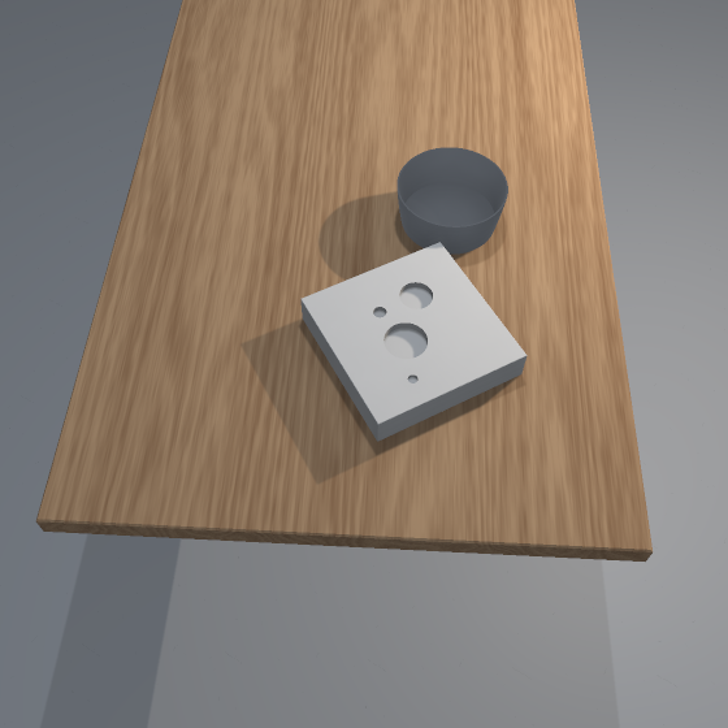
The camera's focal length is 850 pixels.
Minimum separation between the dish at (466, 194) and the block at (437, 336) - 1 cm
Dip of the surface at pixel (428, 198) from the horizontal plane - 0°
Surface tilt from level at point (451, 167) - 82°
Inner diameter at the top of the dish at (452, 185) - 13 cm
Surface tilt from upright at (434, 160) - 7°
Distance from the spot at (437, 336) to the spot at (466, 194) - 26 cm
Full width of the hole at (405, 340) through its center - 5 cm
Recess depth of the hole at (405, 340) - 1 cm
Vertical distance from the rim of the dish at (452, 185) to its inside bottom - 5 cm
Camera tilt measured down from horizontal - 57°
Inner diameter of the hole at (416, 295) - 4 cm
